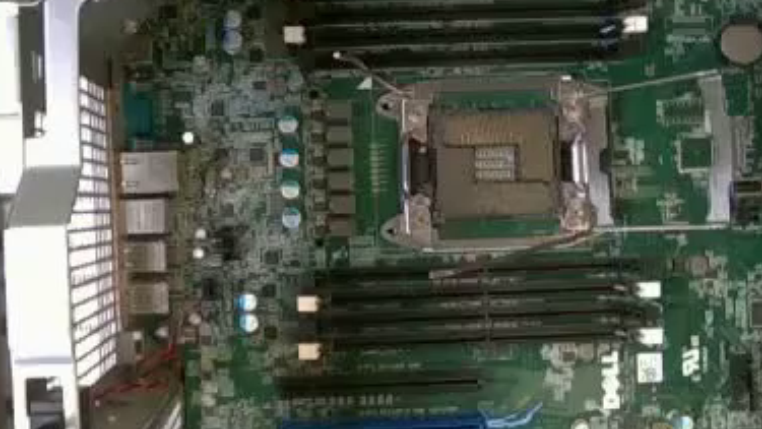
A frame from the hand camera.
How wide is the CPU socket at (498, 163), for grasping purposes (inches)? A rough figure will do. Roughly 3 in.
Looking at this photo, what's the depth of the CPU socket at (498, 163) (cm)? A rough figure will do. Roughly 36 cm.
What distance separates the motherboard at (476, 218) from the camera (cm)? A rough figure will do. Roughly 36 cm.
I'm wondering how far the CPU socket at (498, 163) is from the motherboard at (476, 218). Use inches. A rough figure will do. Roughly 1 in.
